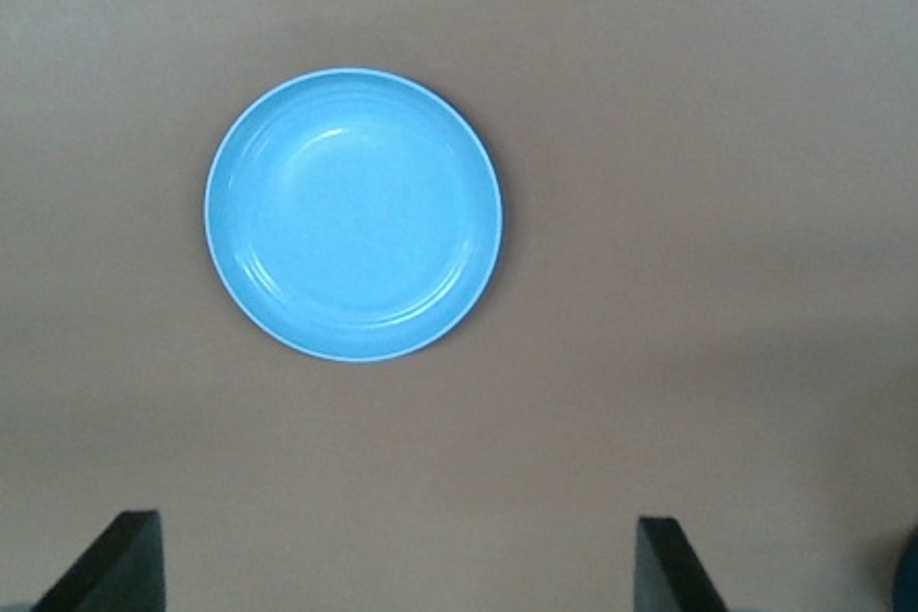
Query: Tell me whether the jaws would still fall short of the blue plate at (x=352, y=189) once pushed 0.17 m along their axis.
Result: Yep
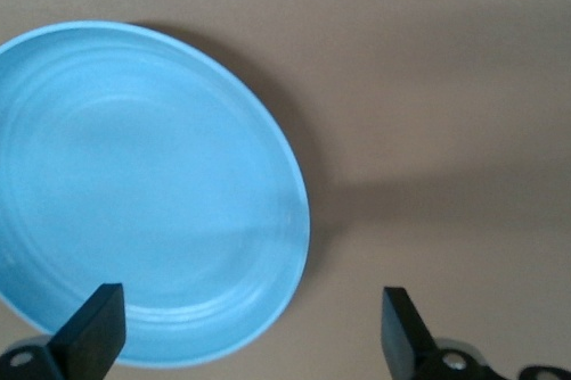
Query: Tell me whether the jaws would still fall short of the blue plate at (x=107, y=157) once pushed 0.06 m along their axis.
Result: Yep
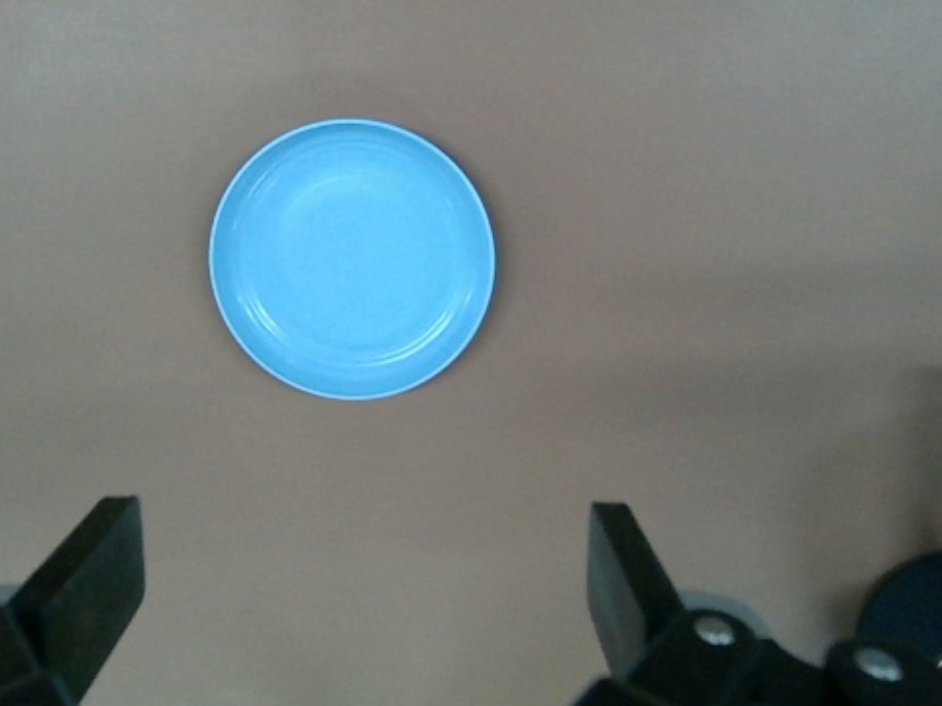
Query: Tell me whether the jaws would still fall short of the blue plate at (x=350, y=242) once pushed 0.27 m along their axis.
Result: Yep
